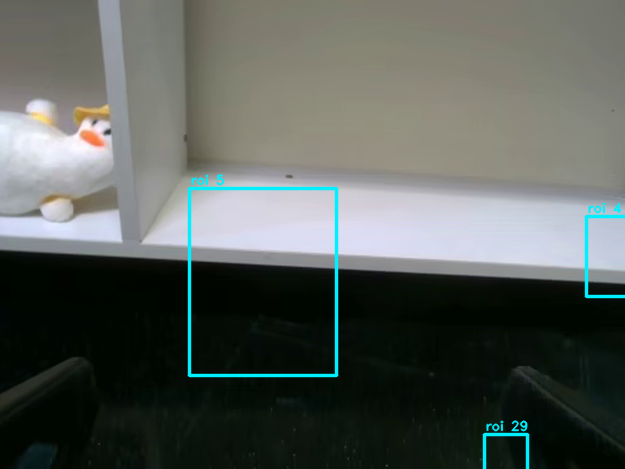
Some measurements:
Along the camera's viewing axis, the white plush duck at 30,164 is 0.307 metres out.
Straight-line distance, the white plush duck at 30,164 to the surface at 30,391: 0.291 metres.
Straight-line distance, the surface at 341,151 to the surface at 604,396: 0.350 metres.
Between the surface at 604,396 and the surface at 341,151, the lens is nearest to the surface at 604,396.
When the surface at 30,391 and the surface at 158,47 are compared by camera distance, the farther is the surface at 158,47.
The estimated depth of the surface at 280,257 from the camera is 0.333 metres.
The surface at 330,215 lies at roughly 0.400 metres from the camera.
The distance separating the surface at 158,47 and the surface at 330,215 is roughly 0.205 metres.
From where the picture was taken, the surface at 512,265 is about 0.350 metres away.
